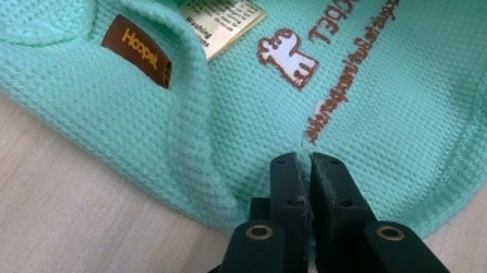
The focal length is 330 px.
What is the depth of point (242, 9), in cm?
11.5
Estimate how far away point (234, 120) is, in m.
0.101
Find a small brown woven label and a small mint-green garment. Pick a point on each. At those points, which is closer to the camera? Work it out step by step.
Small brown woven label: at (126, 41), depth: about 9.9 cm
Small mint-green garment: at (378, 69), depth: about 12.1 cm
Depths: 9.9 < 12.1
Closer: small brown woven label
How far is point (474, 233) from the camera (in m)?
0.122
